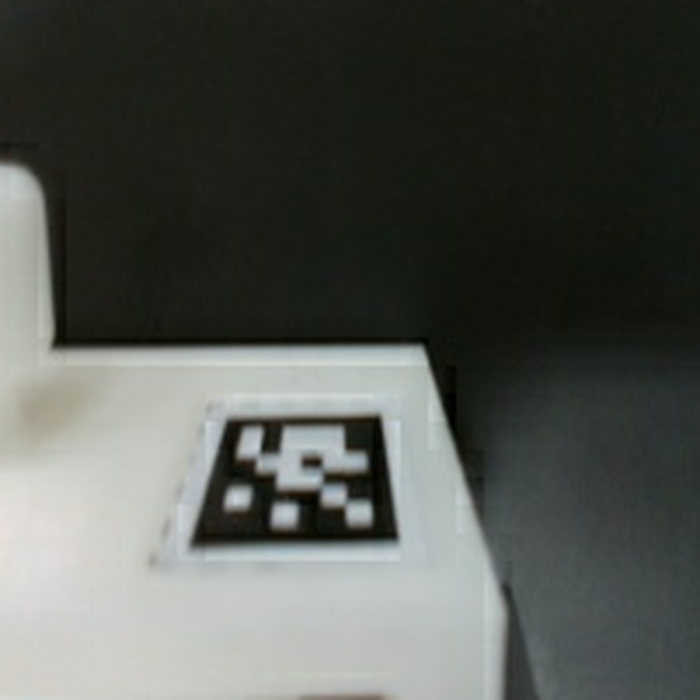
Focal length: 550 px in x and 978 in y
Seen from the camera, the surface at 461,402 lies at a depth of 88mm.
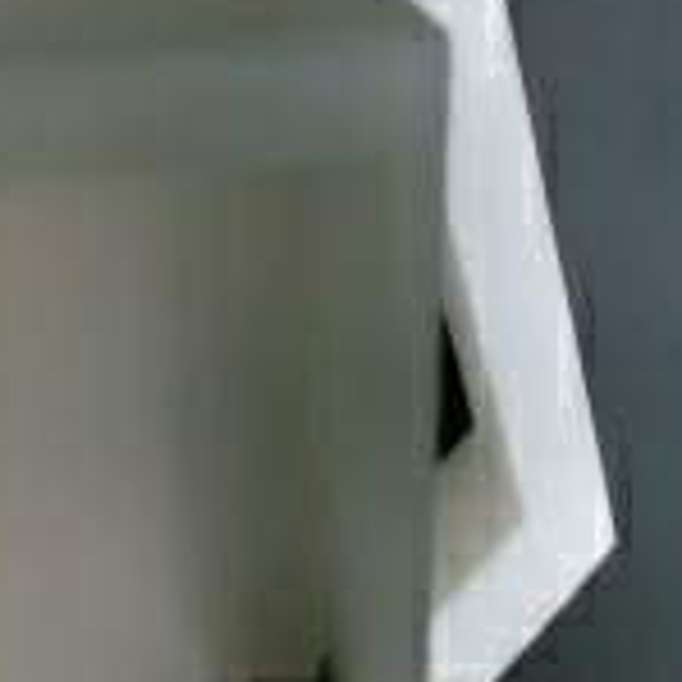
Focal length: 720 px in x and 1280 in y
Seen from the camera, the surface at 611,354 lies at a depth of 210mm.
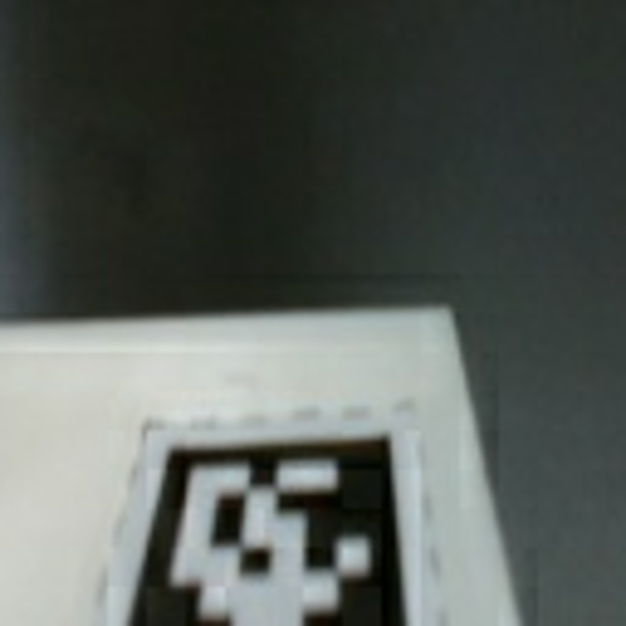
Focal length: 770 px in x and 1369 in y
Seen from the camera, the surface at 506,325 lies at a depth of 145mm.
